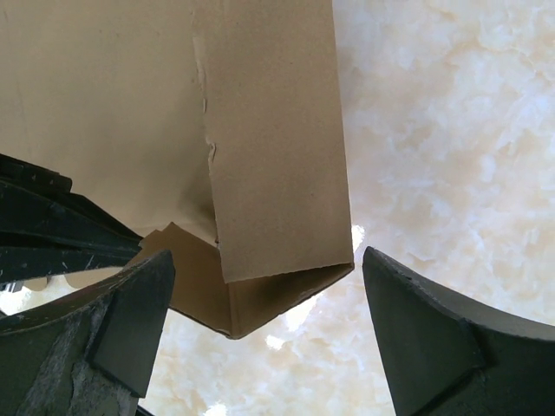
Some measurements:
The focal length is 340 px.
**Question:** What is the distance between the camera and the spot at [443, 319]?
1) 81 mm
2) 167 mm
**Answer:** 1) 81 mm

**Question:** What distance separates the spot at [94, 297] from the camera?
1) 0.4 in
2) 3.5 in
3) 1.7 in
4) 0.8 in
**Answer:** 2) 3.5 in

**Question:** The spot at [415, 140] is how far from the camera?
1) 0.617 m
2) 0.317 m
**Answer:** 2) 0.317 m

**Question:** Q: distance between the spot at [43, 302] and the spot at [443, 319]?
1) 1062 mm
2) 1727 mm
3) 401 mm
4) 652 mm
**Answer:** 3) 401 mm

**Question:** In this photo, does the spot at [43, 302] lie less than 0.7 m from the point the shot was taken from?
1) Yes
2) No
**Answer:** 1) Yes

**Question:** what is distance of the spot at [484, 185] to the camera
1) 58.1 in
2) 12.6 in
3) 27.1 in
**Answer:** 2) 12.6 in

